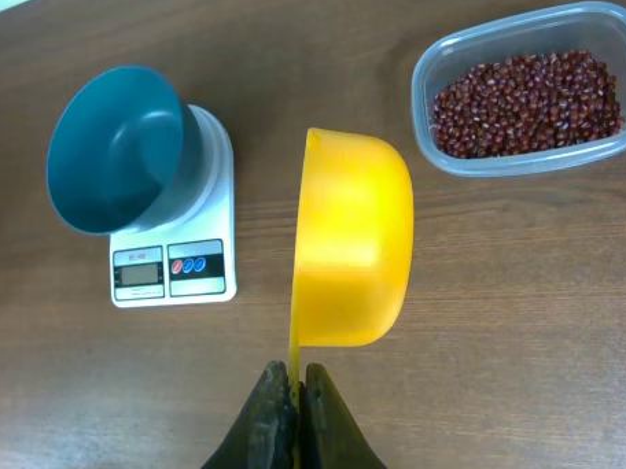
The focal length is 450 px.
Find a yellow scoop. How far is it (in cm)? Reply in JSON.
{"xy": [354, 199], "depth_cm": 10.1}
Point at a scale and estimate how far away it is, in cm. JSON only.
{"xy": [172, 261], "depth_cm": 47.0}
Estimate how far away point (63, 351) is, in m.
0.523
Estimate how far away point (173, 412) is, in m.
0.455
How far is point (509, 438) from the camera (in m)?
0.345
